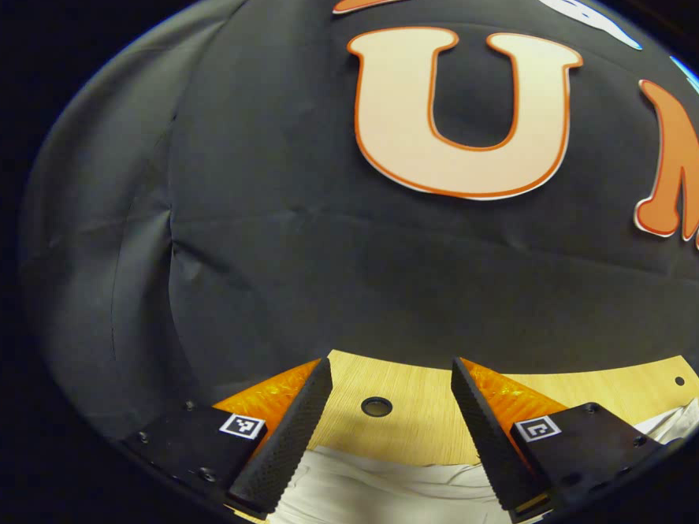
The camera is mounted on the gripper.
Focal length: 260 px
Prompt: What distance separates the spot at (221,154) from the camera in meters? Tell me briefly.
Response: Roughly 0.348 meters.

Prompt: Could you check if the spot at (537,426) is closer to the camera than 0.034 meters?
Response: No.

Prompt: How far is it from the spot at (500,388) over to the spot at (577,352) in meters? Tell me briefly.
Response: Straight line: 0.426 meters.

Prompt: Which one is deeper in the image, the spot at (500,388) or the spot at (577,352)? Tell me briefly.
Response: The farther one is the spot at (577,352).

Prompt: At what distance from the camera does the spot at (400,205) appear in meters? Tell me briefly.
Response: Somewhere near 0.331 meters.

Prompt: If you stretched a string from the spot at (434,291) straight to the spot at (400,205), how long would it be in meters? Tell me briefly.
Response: Straight line: 0.155 meters.

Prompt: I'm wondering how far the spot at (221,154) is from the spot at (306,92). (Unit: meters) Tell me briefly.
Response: It comes to 0.181 meters.

